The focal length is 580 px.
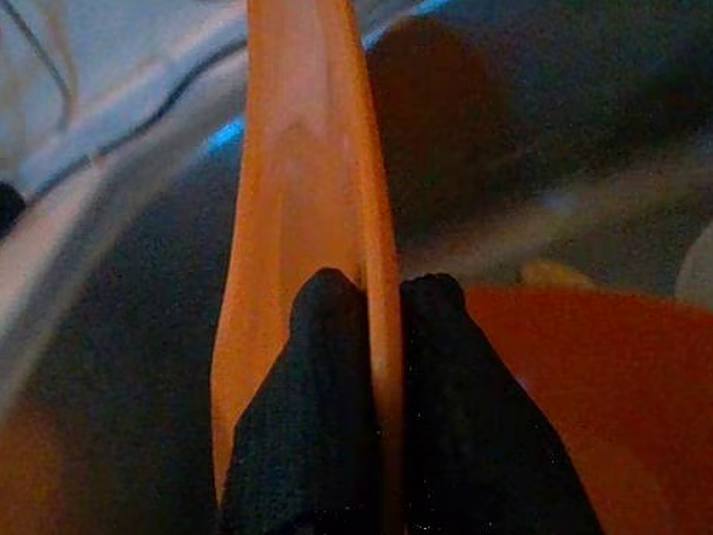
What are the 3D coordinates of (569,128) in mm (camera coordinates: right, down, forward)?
(130, -85, 347)

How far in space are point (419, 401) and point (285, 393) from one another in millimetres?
16

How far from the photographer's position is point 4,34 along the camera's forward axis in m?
0.41

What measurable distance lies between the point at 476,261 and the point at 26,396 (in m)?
0.28

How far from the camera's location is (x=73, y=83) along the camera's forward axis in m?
0.44

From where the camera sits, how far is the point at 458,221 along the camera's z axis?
39.4cm

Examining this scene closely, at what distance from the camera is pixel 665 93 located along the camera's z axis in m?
0.32

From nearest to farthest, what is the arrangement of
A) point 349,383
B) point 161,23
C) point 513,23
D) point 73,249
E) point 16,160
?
1. point 349,383
2. point 513,23
3. point 73,249
4. point 161,23
5. point 16,160

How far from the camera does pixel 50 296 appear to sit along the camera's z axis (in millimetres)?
315

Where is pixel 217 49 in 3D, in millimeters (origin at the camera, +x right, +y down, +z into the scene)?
(-103, -162, 414)

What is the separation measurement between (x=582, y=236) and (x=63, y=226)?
353 mm

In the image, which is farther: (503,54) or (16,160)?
(16,160)

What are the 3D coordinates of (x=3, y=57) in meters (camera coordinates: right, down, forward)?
(-0.273, -0.162, 0.426)

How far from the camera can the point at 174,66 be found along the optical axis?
0.43 metres

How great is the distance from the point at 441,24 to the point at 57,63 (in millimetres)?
305

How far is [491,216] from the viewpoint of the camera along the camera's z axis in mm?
388

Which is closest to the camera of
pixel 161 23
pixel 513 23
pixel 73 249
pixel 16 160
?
pixel 513 23

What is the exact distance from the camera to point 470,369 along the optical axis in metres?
0.07

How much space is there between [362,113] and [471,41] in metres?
0.27

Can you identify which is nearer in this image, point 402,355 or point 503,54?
point 402,355

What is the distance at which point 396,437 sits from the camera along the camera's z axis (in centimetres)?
6.8

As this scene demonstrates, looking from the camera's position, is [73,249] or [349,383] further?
[73,249]

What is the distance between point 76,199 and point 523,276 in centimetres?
33.2
